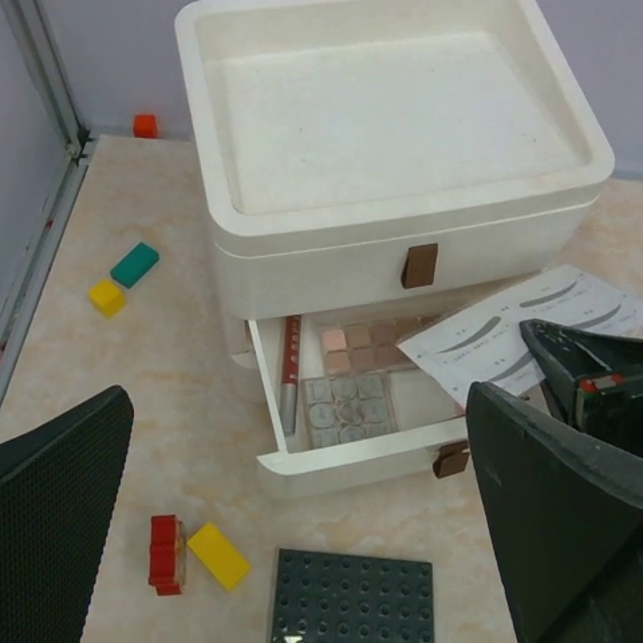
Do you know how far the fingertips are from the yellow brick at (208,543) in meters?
0.361 meters.
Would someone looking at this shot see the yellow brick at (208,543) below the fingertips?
Yes.
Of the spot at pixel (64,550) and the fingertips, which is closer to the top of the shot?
The fingertips.
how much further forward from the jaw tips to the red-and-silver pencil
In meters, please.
0.206 meters.
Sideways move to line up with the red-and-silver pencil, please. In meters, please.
Left: 0.007 meters.
